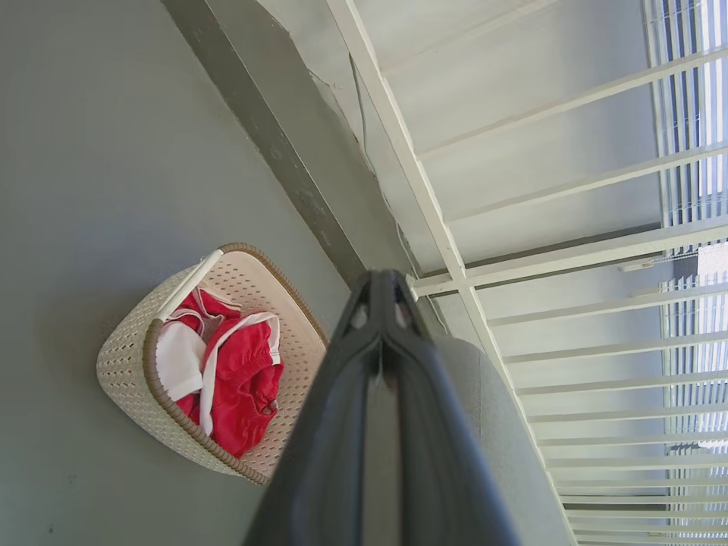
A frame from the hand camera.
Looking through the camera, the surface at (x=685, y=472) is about 52.3 inches away.
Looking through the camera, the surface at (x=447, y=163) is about 36.6 inches away.
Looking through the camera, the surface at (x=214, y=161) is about 25.6 inches away.
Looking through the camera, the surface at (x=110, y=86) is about 19.8 inches away.
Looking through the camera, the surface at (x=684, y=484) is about 52.7 inches away.
